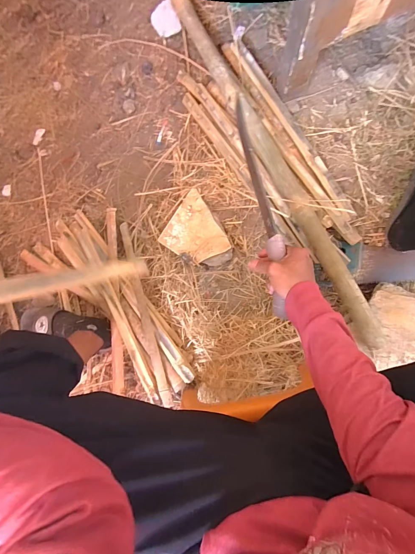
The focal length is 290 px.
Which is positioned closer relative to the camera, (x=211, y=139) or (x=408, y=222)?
(x=408, y=222)

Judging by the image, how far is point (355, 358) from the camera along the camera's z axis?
0.33 metres

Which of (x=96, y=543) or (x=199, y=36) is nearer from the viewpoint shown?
(x=96, y=543)

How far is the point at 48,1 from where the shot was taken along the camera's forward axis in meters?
0.79

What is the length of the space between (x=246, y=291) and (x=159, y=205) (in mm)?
311

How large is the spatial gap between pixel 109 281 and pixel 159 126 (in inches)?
16.41

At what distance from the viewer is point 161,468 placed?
0.34 metres

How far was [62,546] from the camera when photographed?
0.22m

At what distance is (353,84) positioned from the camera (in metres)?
0.67

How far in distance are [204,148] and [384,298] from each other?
1.732 feet

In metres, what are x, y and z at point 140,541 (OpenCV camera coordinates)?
(-0.073, 0.287, 0.312)

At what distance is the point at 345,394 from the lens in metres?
0.32

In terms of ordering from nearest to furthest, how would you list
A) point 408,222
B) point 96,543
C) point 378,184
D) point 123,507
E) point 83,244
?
point 96,543
point 123,507
point 408,222
point 378,184
point 83,244

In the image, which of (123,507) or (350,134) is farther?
(350,134)

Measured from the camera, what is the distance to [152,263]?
0.71m

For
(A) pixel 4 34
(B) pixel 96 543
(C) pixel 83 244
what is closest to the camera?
(B) pixel 96 543

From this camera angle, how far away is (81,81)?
0.78m

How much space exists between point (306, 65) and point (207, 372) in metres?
0.66

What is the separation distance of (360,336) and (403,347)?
0.08 metres

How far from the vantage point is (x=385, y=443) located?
279 millimetres

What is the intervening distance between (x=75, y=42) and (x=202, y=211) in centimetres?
60.5

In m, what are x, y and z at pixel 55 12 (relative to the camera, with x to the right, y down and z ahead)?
(-0.422, -0.732, 0.788)

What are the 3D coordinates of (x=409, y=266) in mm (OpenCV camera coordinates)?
(434, -23, 618)
